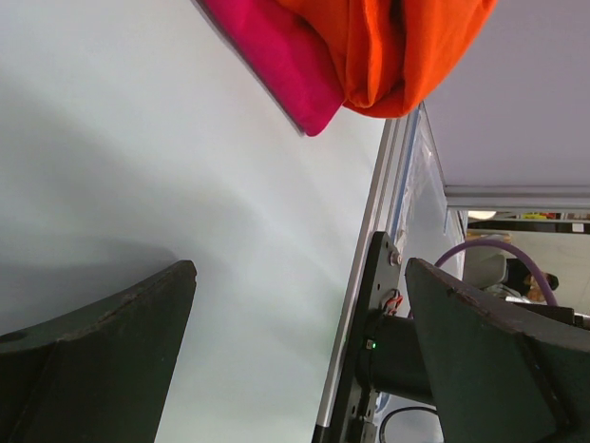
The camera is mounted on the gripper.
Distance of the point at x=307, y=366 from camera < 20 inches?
yes
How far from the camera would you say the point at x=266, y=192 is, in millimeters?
205 millimeters
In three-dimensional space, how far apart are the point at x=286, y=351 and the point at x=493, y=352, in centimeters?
16.1 centimeters
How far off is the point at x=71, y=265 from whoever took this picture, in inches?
4.6 inches
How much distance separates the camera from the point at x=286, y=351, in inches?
8.9 inches
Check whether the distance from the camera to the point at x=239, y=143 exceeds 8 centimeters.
yes
